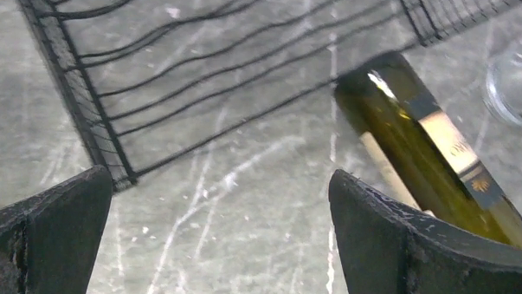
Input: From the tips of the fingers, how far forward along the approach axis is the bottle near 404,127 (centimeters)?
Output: 12
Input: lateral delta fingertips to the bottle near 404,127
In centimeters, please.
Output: 15 right
